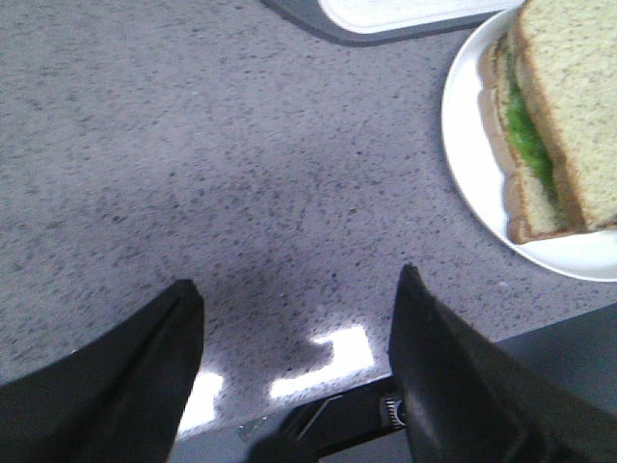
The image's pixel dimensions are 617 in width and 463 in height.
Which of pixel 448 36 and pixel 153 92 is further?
pixel 448 36

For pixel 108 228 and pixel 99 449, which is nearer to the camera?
pixel 99 449

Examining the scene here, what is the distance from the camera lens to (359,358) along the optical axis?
27.1 cm

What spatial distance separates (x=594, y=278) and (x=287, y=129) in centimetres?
19.9

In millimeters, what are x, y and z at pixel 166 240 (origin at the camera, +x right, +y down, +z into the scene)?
(-82, 18, 272)

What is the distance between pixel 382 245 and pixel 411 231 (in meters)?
0.02

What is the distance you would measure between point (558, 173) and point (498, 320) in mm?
93

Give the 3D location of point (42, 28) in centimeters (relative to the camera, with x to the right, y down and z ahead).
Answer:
(-16.1, -10.9, 28.7)

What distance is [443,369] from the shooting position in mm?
92

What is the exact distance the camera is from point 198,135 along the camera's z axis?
0.29m

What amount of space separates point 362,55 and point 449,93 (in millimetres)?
62

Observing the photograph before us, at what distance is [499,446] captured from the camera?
0.07m

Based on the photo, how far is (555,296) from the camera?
292 mm

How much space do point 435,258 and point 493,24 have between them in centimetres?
15.3

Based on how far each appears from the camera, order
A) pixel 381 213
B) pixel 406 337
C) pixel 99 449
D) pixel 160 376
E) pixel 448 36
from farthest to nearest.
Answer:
pixel 448 36 > pixel 381 213 > pixel 406 337 > pixel 160 376 > pixel 99 449

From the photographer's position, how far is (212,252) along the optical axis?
0.897ft

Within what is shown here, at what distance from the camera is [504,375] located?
78 mm

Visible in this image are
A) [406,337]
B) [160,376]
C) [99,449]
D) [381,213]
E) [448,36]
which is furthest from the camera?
[448,36]

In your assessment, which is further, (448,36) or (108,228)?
(448,36)

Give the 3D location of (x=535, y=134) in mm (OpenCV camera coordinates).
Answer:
(134, -45, 283)

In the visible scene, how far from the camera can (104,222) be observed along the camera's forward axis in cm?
26.9

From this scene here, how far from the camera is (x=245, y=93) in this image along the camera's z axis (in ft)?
0.97
